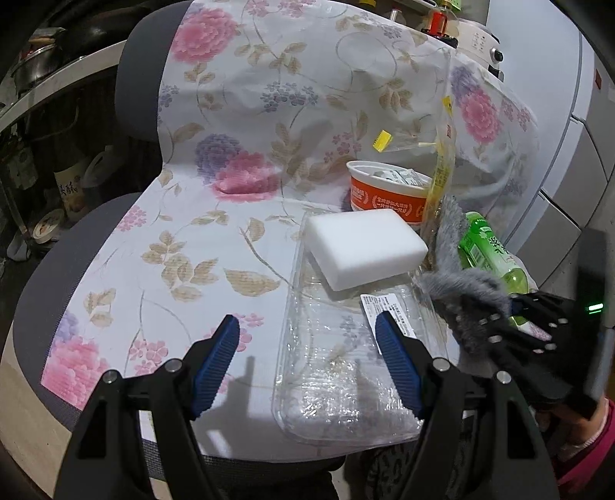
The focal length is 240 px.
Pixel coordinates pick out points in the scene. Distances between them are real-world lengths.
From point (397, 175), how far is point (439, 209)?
8.3 centimetres

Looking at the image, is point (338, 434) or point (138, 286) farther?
point (138, 286)

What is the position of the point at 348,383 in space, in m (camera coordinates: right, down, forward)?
(0.031, 0.092, 0.158)

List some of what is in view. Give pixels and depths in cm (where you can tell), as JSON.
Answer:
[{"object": "orange noodle cup", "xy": [384, 196], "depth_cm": 26.7}, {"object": "white foam block", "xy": [365, 246], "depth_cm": 20.0}, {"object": "office chair", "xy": [50, 285]}, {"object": "white appliance", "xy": [484, 42]}, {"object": "white cabinet", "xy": [569, 162]}, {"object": "floral cloth", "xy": [215, 162], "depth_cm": 33.3}]

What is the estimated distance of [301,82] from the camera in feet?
0.843

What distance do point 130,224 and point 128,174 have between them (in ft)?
2.229

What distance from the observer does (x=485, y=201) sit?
0.395 meters

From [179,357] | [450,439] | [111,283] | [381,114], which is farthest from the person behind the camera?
[381,114]

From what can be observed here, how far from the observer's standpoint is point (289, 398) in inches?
5.70

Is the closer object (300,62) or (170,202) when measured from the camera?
(300,62)

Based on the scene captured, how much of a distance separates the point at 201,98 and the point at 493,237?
1.592 feet

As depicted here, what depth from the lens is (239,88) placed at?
0.256m

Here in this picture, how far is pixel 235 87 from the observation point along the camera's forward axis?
0.834 ft

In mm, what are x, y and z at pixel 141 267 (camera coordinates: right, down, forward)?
(-176, 8, 208)

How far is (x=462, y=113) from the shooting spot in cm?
29.4

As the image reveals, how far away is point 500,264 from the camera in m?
0.250

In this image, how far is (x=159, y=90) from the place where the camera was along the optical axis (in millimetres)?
236

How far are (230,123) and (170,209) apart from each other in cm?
15.0
